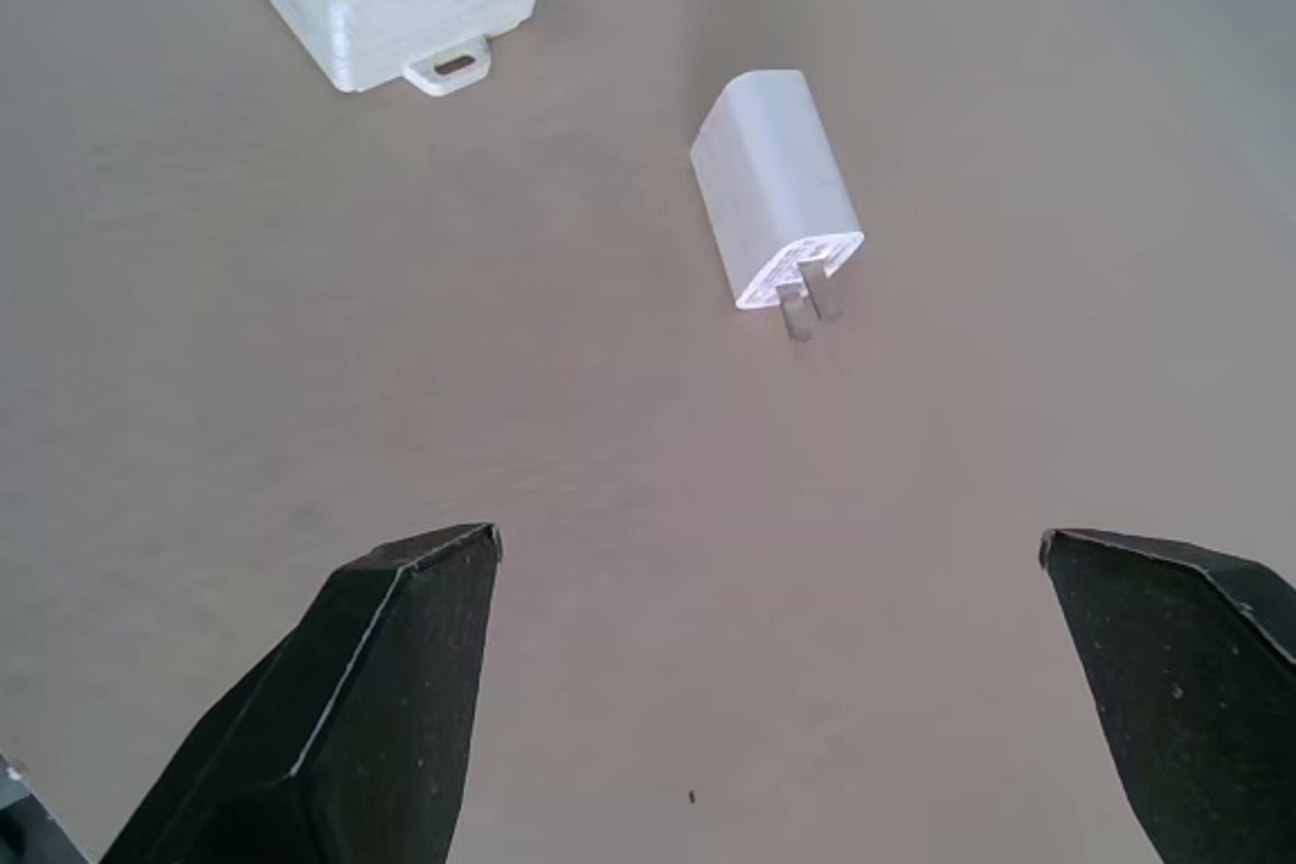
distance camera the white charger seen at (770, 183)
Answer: 22.2 centimeters.
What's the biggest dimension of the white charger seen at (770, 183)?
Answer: 6.6 centimeters end to end.
